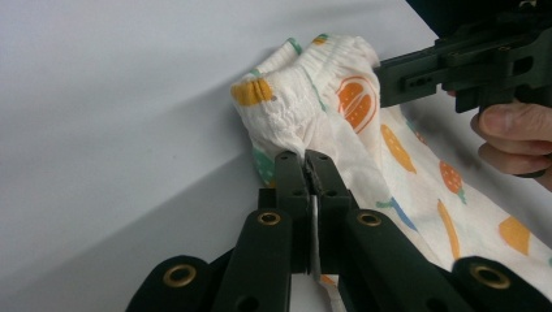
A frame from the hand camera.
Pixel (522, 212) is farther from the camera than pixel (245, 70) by 9.0 cm.
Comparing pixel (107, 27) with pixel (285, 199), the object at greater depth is pixel (107, 27).
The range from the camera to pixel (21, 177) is 8.0 cm.
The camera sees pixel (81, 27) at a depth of 11.2 cm.
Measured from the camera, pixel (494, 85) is 15.1 cm away.
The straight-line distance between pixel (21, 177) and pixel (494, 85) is 20.8 cm.
